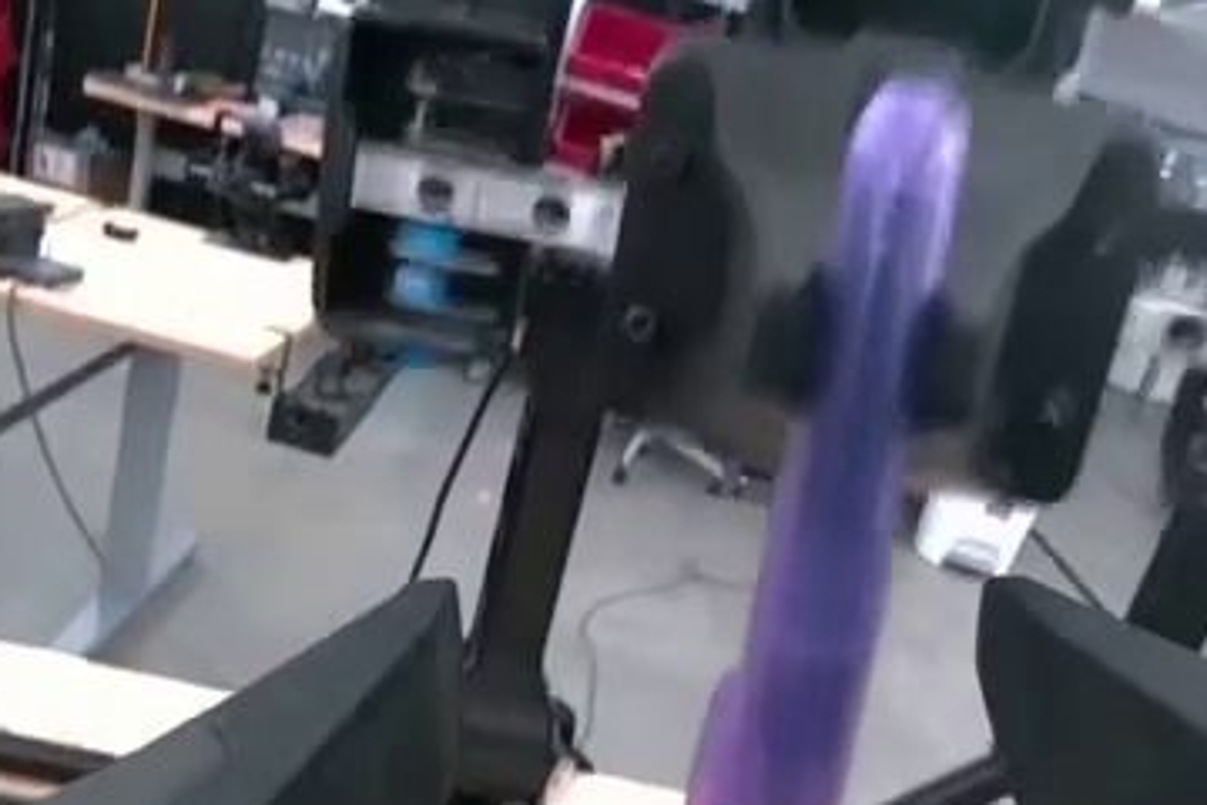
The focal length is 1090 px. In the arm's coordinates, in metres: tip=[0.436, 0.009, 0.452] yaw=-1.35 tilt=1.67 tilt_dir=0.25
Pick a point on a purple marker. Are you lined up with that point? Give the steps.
Purple marker: pixel (823, 571)
Spot straight below the gripper: (733, 635)
Gap right in the image ≈ 0.005 m
Gap up in the image ≈ -0.007 m (measured parallel to the ground, though from here the point appears above the landing spot)
Image right, in the arm's axes = (cos(yaw), sin(yaw)) = (cos(-1.35), sin(-1.35)) = (0.219, -0.976)
Image up, in the arm's axes = (-sin(yaw), cos(yaw)) = (0.976, 0.219)
Move = gap right × image right + gap up × image up = 0.005 × (0.219, -0.976) + (-0.007) × (0.976, 0.219) = (-0.006, -0.006) m
Target = tip + move = (0.436, 0.009) + (-0.006, -0.006) = (0.430, 0.003) m
Length of the move = √((-0.006)² + (-0.006)²) = 0.008 m
Lined up (within 0.02 m)? 0.008 < 0.02, so yes
